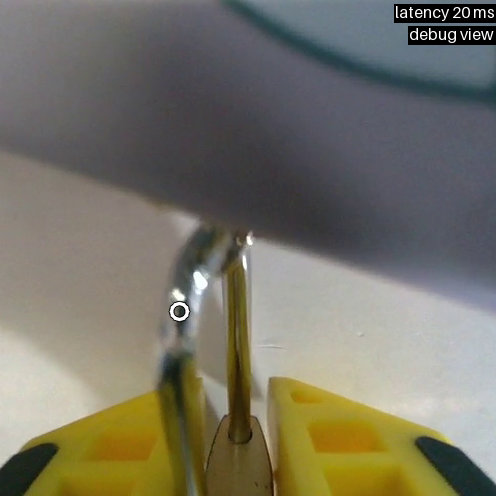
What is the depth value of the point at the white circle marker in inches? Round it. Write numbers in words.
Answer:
Four inches.
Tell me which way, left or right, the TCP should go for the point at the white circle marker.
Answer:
Left.
